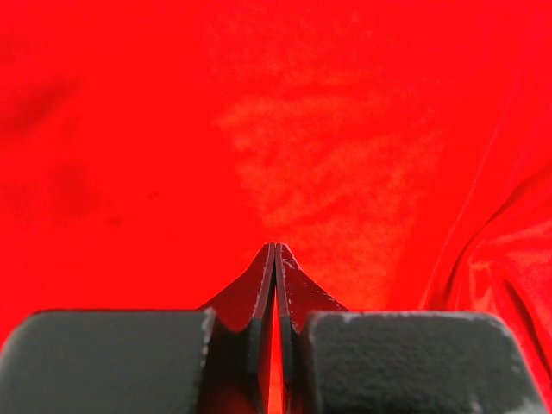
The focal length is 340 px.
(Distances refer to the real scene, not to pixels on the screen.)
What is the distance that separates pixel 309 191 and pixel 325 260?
0.140ft

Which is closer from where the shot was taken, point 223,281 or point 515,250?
point 223,281

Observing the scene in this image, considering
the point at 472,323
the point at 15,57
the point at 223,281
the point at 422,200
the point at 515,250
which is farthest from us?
the point at 515,250

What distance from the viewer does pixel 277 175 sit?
0.598ft

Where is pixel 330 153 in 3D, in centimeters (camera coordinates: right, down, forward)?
(3.1, -3.4, 19.1)

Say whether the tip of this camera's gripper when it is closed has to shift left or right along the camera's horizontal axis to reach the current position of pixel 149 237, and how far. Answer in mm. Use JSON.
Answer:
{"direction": "left", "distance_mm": 59}

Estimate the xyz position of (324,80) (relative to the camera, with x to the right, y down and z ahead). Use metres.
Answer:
(0.027, -0.072, 0.183)

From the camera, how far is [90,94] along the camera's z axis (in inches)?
5.79

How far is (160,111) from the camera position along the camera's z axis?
15.8 cm

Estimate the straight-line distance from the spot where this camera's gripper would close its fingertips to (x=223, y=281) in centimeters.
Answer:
4.5

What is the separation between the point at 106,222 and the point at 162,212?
0.03 m

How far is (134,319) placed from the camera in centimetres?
3.4

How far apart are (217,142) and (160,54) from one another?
0.153 feet

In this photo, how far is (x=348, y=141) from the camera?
19.4cm

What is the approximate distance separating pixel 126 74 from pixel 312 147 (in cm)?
9.8

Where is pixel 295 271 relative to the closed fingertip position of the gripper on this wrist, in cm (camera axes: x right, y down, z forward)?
(0.8, 0.1, -4.0)

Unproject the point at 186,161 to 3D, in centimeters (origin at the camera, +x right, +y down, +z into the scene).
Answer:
(-4.3, -2.6, 16.5)

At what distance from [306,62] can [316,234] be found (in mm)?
94

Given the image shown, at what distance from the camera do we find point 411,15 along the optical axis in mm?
194

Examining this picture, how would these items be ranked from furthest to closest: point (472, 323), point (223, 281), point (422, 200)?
point (422, 200), point (223, 281), point (472, 323)

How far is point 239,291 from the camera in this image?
0.301ft

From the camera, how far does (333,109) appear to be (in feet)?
0.61

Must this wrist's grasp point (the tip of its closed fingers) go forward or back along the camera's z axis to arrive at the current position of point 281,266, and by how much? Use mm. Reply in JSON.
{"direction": "back", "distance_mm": 36}

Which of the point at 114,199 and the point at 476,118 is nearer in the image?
the point at 114,199

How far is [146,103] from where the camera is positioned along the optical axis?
15.5 cm

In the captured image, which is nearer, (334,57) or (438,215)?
(334,57)

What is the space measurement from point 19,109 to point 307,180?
0.14 meters
